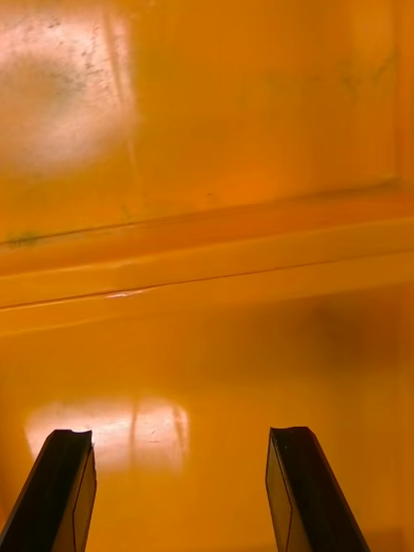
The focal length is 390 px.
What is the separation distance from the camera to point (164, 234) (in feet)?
0.665

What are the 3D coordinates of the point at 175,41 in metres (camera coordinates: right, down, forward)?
(-0.017, -0.126, 0.202)

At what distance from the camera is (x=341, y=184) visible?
22.9 centimetres

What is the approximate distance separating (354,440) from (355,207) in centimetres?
17.8

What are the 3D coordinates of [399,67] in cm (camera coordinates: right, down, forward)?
(10.3, -11.2, 20.8)

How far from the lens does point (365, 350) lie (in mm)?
264

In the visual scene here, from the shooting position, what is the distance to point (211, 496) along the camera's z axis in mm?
301

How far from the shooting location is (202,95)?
21.1cm

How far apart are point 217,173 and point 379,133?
9.4 centimetres

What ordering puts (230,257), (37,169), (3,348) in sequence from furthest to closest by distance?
(3,348), (37,169), (230,257)

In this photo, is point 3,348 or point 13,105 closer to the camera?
point 13,105

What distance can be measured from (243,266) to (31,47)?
165 mm

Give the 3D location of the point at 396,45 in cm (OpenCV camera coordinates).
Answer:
(10.1, -12.2, 20.5)

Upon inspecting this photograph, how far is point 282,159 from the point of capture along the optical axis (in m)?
0.223

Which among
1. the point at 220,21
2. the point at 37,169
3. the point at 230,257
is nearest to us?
the point at 230,257

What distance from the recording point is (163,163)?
0.222 metres

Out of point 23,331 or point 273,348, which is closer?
point 23,331

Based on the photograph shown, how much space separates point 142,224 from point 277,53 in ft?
0.392

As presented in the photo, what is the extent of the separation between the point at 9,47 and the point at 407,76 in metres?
0.213

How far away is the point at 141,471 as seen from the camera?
292 millimetres

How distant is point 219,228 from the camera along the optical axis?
0.647ft

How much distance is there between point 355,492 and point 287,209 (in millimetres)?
226

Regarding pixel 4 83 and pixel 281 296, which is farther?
pixel 4 83
